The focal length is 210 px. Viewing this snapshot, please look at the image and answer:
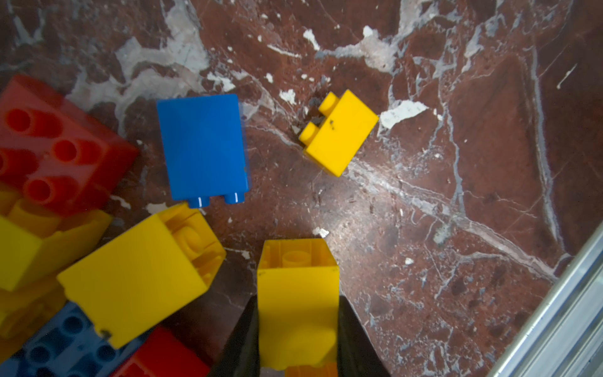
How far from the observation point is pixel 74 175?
7.9 centimetres

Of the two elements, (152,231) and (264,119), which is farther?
(264,119)

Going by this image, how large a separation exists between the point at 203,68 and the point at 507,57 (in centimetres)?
16.4

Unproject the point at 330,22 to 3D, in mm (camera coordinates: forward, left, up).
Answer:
(105, -15, 76)

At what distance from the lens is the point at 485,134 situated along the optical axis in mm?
122

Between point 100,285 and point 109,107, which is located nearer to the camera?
point 100,285

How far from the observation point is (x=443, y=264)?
127mm

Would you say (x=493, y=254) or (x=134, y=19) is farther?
(x=493, y=254)

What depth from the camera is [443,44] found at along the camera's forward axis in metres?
0.113

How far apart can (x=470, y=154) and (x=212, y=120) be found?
0.455 ft

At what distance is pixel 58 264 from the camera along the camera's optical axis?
84 millimetres

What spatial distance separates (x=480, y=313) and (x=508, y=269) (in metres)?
0.031

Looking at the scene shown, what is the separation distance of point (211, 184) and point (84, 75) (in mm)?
73

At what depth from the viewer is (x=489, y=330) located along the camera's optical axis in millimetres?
136

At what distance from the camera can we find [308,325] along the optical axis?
8.3cm

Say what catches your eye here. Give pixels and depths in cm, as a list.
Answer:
- yellow brick (297, 286): 8.2 cm

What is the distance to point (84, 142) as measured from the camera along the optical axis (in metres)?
0.077

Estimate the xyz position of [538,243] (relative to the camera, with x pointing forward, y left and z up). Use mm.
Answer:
(134, -151, -34)
